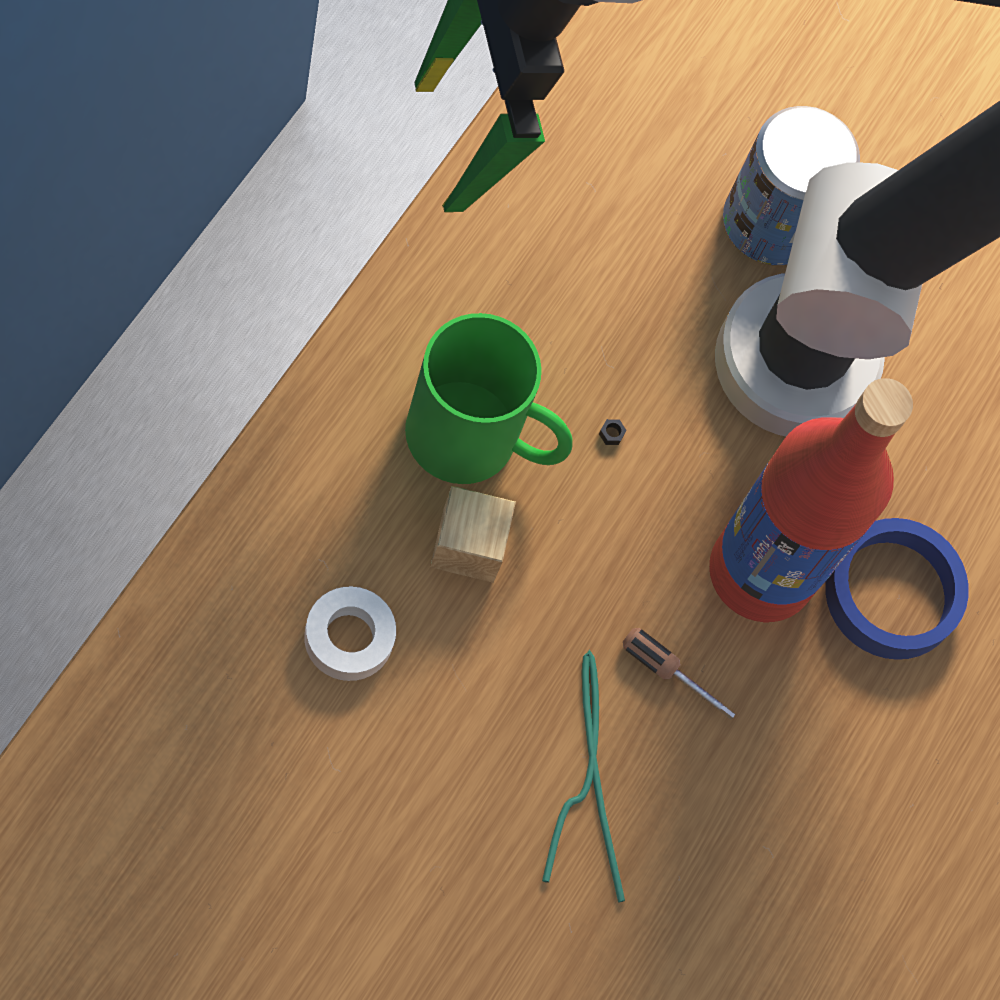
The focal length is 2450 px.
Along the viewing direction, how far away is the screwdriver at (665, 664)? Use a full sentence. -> The distance from the camera to the screwdriver at (665, 664) is 165 cm.
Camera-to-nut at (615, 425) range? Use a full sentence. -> The nut at (615, 425) lies at roughly 172 cm from the camera.
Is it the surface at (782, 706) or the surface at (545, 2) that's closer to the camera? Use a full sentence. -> Of the surface at (782, 706) and the surface at (545, 2), the lower depth value goes to the surface at (545, 2).
